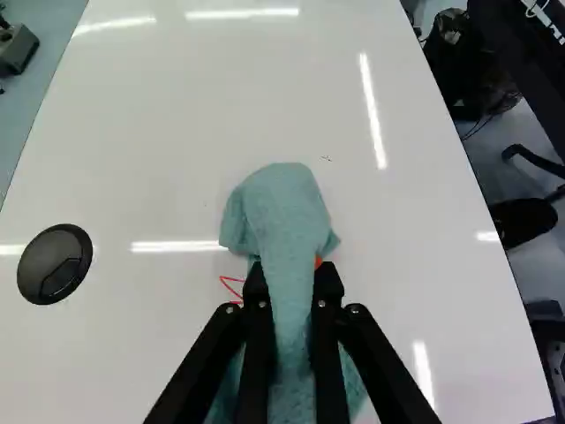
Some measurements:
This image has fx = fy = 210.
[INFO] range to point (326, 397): 8.3 centimetres
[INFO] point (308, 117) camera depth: 28.4 centimetres
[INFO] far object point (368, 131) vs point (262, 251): point (368, 131)
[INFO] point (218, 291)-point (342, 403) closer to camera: point (342, 403)
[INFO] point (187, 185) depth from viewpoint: 24.3 centimetres
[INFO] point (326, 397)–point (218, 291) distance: 14.6 centimetres
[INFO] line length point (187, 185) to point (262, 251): 14.6 centimetres
